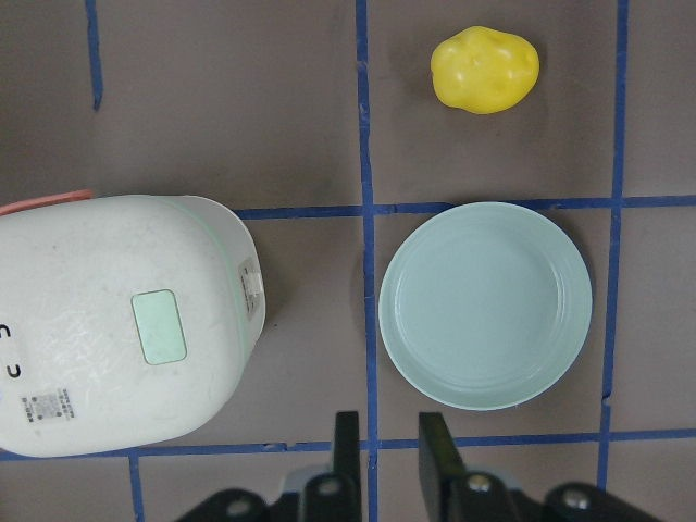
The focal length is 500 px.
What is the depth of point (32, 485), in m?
0.52
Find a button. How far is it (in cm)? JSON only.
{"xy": [158, 326], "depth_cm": 30.5}
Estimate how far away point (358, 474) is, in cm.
12.2
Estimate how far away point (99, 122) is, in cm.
46.8
